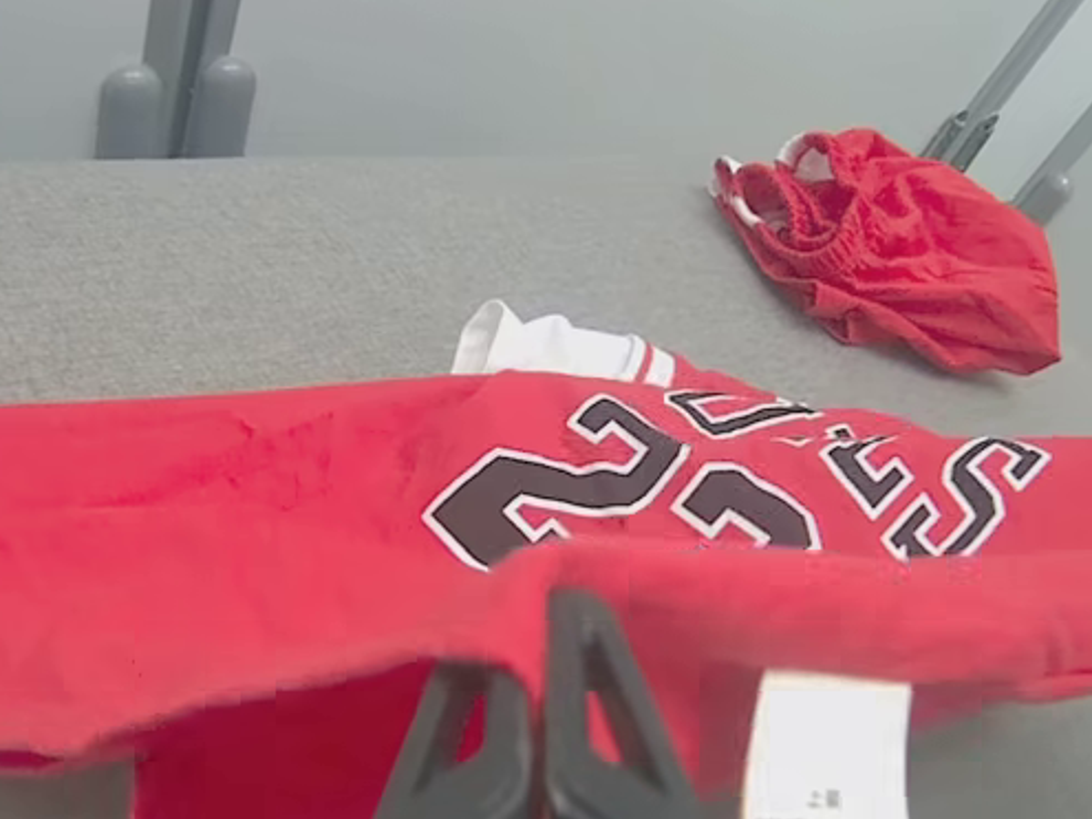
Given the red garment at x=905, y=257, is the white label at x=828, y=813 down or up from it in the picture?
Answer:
Down
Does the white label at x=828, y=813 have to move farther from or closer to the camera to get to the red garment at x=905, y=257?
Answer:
Farther
